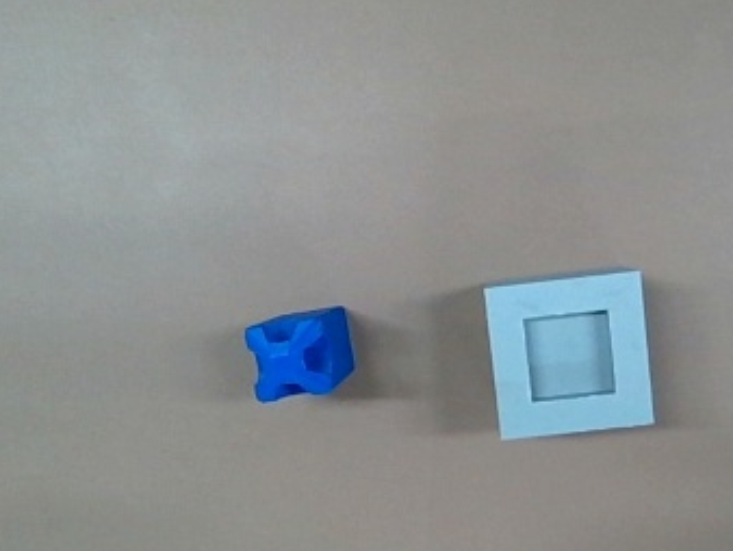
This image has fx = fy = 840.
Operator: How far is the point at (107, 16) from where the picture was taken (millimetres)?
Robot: 585
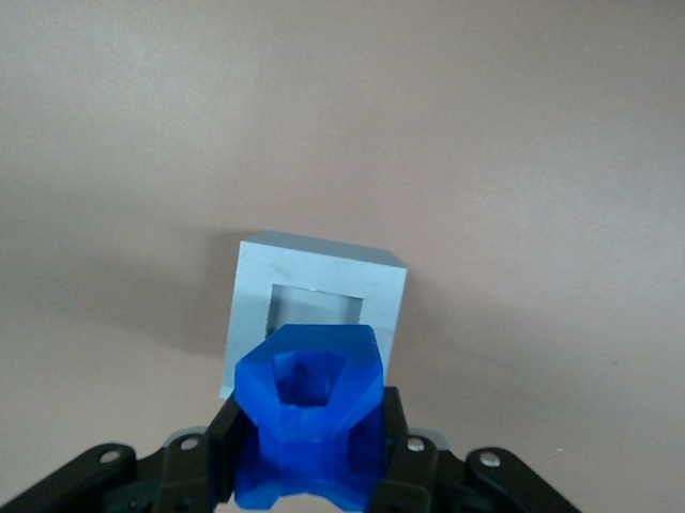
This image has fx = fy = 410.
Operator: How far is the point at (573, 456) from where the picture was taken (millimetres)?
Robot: 326
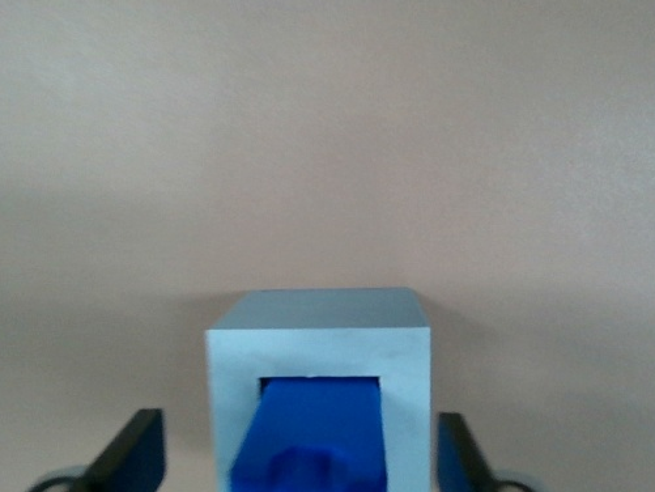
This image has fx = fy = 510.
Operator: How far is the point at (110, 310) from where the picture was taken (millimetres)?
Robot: 291
